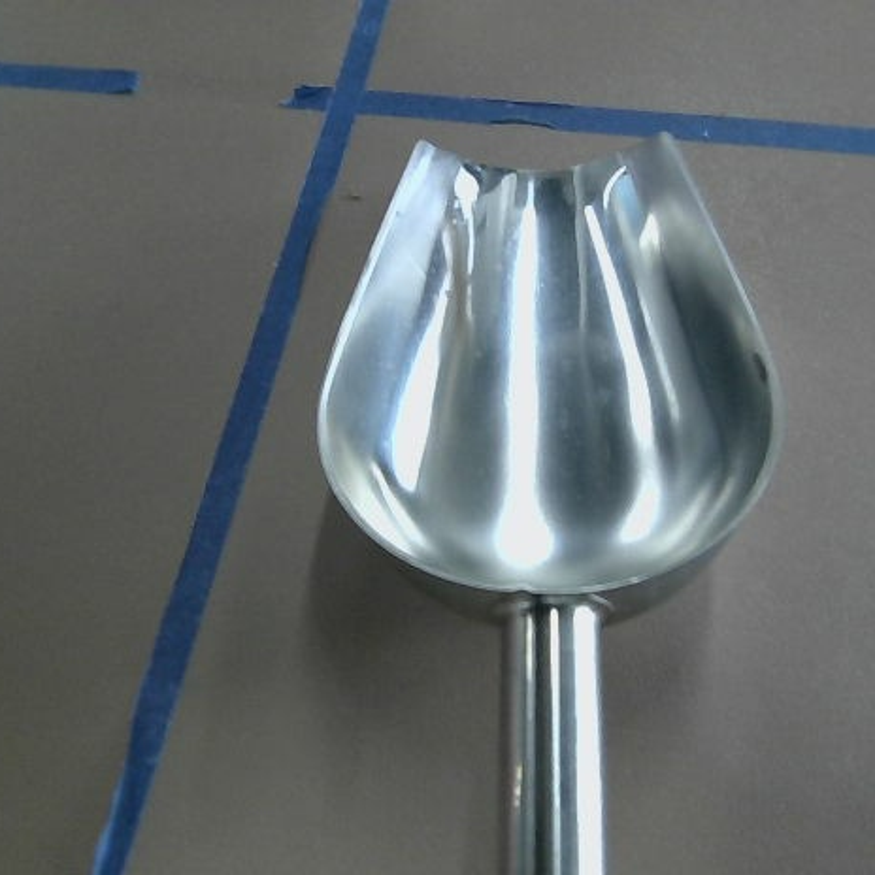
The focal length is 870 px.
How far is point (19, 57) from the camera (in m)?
0.300
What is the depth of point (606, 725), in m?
0.200
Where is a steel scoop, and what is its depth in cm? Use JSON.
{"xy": [551, 429], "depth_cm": 21.1}
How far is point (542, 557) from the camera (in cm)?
19.8
